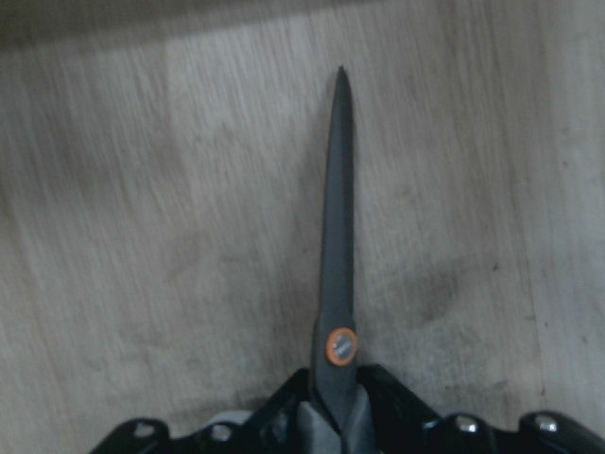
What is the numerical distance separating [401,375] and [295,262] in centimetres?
5.3

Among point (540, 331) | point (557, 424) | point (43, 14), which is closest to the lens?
point (557, 424)

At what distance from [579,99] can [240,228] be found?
0.112m

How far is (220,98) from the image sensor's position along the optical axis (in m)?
0.127

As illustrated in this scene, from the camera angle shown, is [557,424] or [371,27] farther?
[371,27]

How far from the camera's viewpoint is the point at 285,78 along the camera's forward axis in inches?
5.06

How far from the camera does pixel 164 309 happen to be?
13.4 centimetres

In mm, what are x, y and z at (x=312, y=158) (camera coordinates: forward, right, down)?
(133, 3, -21)

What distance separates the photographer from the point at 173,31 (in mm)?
123

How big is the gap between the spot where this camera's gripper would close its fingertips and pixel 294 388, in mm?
35

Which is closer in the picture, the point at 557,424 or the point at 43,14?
the point at 557,424

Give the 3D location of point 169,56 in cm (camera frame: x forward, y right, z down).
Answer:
(12.4, -3.8, -4.9)

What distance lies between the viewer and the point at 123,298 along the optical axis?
0.133 m

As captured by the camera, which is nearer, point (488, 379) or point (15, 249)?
point (15, 249)

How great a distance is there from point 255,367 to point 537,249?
0.098 m

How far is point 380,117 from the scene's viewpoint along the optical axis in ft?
0.438

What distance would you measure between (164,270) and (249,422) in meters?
0.051

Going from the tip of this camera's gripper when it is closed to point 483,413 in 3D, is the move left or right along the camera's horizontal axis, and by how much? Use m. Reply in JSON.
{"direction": "right", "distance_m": 0.050}

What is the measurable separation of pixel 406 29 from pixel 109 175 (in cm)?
9.8

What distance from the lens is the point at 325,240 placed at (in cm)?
12.7

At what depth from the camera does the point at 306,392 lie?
5.10 inches

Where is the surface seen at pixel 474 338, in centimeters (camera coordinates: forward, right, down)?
(14.6, 5.7, 3.7)

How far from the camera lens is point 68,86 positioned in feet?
0.404

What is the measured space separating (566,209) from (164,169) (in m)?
0.127

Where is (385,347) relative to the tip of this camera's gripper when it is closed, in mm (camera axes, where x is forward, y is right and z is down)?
(-17, 14, -19)

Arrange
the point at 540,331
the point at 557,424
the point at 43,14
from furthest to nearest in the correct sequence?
the point at 540,331 > the point at 43,14 > the point at 557,424
